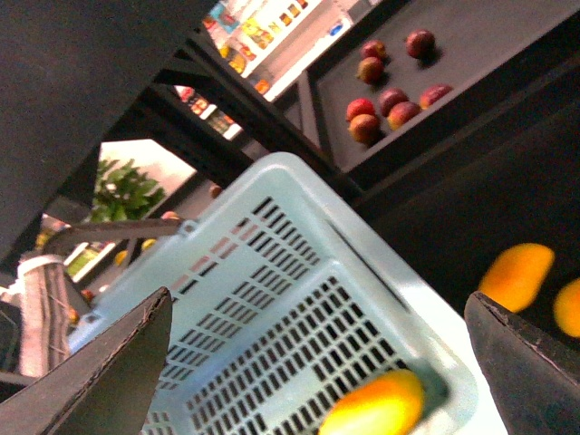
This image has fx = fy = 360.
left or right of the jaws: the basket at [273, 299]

left

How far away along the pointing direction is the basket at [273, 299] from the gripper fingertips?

299 mm

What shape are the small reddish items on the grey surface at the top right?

They are roundish.

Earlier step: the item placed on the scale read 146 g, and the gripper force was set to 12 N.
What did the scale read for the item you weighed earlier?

146 g

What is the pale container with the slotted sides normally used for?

Holding and carrying items

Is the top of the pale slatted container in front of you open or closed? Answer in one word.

Open

